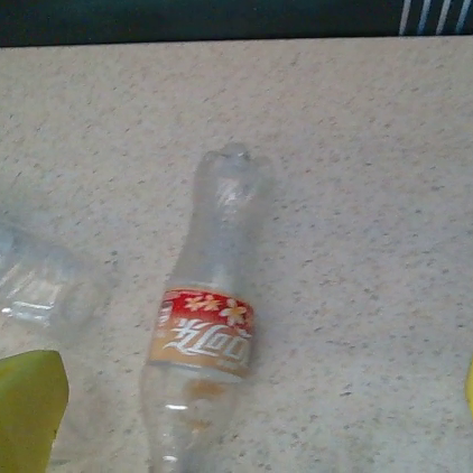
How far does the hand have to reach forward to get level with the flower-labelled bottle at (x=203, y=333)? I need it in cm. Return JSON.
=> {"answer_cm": 12.8}
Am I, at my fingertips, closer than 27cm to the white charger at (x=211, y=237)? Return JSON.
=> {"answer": null}
